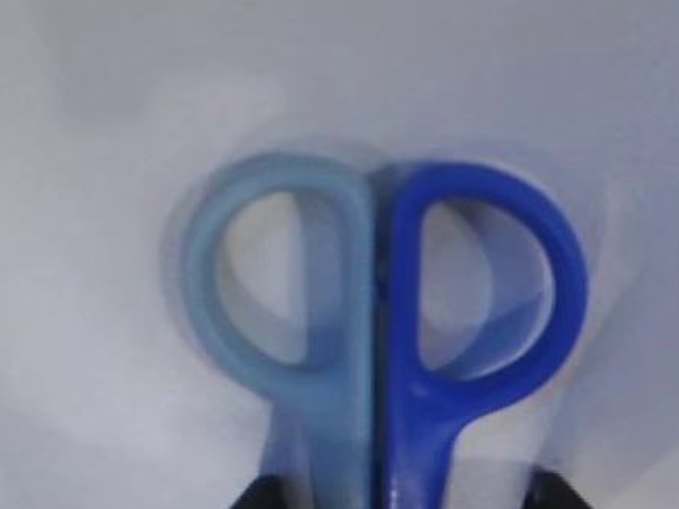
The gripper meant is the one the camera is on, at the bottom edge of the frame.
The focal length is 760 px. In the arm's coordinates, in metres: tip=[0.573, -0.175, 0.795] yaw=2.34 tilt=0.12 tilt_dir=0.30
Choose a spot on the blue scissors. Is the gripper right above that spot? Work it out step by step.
Blue scissors: at (382, 384)
Where the gripper would land: (400, 496)
Offset right in the picture: about -0.002 m
Offset up in the picture: about 0.024 m
Picture right, in the arm's axes = (cos(yaw), sin(yaw)) = (cos(2.34), sin(2.34)) = (-0.696, 0.718)
Picture up, in the arm's axes = (-sin(yaw), cos(yaw)) = (-0.718, -0.696)
Move = offset right * picture right + offset up * picture up = -0.002 * (-0.696, 0.718) + 0.024 * (-0.718, -0.696) = (-0.016, -0.018) m
Target = tip + move = (0.573, -0.175) + (-0.016, -0.018) = (0.557, -0.193) m
Length of the move = sqrt((-0.016)^2 + (-0.018)^2) = 0.024 m
Lined up (within 0.02 m)? 0.024 >= 0.02, so no
